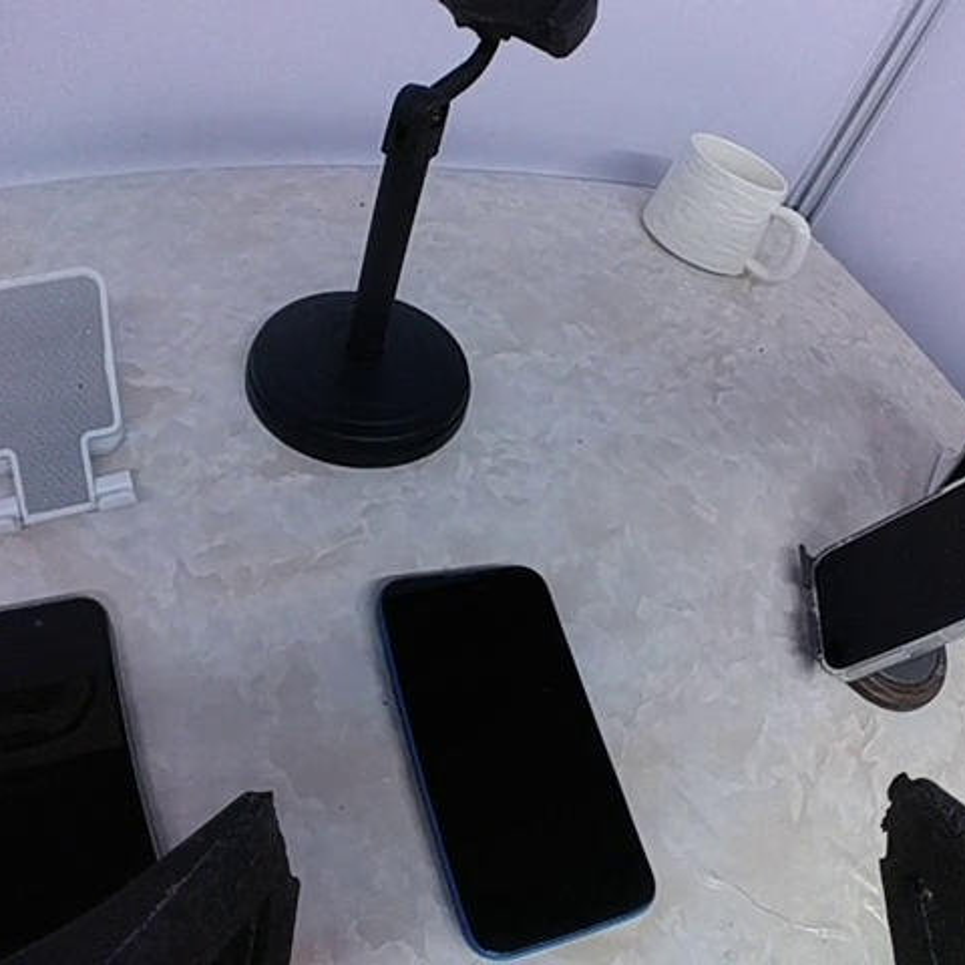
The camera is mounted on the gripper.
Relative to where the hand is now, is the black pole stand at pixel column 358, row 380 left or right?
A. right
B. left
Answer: B
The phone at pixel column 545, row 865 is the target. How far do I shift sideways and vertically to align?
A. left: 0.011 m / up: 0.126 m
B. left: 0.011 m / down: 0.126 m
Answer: B
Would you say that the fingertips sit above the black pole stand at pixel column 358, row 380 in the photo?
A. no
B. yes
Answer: A
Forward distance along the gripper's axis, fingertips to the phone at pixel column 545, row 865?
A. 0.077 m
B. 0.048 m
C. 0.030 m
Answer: A
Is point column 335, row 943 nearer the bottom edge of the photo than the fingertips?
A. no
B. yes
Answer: B
